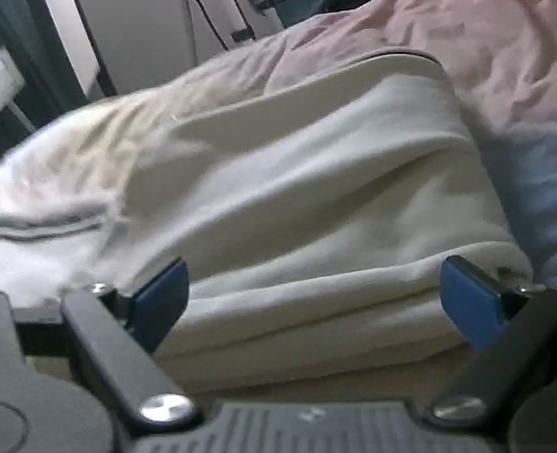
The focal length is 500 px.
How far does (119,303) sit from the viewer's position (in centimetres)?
10.4

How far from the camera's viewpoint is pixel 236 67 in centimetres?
55.4

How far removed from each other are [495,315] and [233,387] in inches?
6.10

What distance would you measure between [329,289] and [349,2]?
114.7cm

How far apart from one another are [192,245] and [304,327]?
0.08 metres

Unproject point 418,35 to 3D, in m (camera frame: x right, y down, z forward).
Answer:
(0.133, -0.181, 0.440)

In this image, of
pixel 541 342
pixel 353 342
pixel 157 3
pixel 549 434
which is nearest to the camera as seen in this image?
pixel 549 434

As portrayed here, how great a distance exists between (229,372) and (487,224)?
141 millimetres

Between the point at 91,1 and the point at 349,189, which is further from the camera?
the point at 91,1

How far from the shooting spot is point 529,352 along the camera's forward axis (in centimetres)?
7.0

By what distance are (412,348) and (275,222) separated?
0.313ft

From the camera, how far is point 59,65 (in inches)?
40.29

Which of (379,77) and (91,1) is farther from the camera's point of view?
(91,1)

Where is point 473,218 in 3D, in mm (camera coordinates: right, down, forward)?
(94, -2, 231)

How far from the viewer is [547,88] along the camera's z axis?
1.019 feet

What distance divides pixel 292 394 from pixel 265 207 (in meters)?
0.10

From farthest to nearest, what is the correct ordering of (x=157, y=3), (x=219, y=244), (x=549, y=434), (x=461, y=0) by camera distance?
(x=157, y=3) > (x=461, y=0) > (x=219, y=244) > (x=549, y=434)

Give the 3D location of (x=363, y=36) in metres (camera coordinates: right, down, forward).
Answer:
(0.085, -0.192, 0.477)

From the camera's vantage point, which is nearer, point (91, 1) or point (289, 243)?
point (289, 243)

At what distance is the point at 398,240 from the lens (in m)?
0.23

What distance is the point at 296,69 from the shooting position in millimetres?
496

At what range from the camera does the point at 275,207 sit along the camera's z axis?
25.9 centimetres

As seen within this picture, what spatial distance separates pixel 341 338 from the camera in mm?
212
